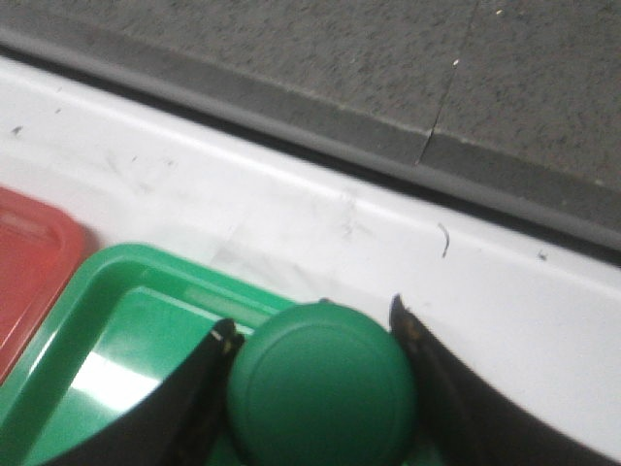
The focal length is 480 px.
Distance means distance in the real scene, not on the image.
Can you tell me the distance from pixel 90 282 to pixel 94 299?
0.042ft

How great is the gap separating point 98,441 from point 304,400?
0.124ft

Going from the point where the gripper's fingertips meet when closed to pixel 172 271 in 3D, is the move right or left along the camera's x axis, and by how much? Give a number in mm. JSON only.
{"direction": "left", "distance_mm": 90}

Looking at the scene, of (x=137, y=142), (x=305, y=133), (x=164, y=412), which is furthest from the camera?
(x=137, y=142)

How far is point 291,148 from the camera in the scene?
0.39 meters

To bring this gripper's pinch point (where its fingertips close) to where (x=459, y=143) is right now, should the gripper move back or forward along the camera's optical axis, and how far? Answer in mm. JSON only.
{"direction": "forward", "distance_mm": 170}

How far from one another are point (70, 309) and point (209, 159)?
0.488 ft

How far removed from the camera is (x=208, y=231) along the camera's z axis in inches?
13.92

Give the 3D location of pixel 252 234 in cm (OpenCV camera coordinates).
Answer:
(-4.1, 0.9, 35.4)

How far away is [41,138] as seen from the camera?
38.3 cm

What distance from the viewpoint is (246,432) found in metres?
0.09

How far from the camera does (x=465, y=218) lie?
36.7cm

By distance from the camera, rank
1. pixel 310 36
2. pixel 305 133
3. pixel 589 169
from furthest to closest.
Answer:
1. pixel 305 133
2. pixel 310 36
3. pixel 589 169

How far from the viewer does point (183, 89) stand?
0.35m

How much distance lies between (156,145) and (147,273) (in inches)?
4.64

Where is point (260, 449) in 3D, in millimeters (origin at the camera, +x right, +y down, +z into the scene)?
(-9, 42, 89)

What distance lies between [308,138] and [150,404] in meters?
0.29

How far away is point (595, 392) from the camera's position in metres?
0.32

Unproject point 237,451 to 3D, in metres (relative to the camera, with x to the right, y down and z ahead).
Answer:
(-0.013, 0.044, 0.092)

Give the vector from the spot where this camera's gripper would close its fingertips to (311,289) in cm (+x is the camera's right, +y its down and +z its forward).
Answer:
(0.0, 1.6, 22.1)

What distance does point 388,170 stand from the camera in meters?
0.35

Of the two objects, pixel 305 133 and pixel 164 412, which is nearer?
pixel 164 412

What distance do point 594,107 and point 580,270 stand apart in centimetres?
12.2

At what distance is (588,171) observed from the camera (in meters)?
0.28

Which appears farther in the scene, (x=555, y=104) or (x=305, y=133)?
(x=305, y=133)

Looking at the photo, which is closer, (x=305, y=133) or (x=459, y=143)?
(x=459, y=143)

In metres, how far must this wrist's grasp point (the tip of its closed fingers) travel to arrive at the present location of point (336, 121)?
0.21
